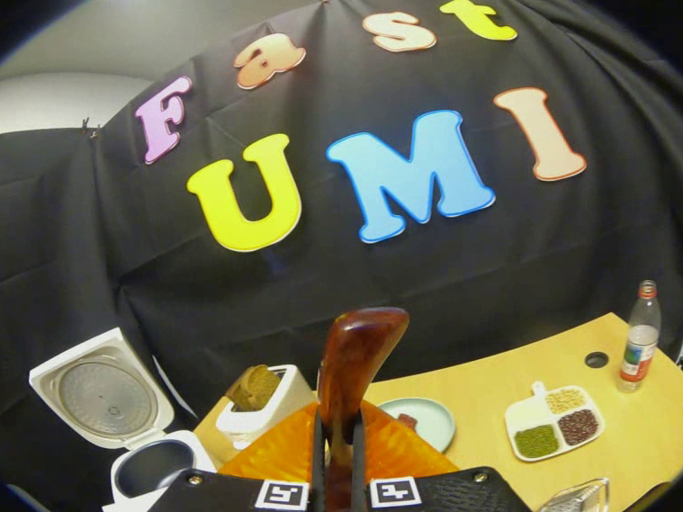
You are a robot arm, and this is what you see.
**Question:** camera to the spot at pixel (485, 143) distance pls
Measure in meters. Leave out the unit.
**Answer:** 0.620

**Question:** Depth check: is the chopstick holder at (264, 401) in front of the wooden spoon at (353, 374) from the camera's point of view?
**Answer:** nope

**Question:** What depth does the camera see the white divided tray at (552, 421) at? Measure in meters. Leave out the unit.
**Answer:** 0.307

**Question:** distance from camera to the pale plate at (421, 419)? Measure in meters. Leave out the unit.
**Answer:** 0.457

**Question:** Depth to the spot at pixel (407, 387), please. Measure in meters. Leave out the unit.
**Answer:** 0.601

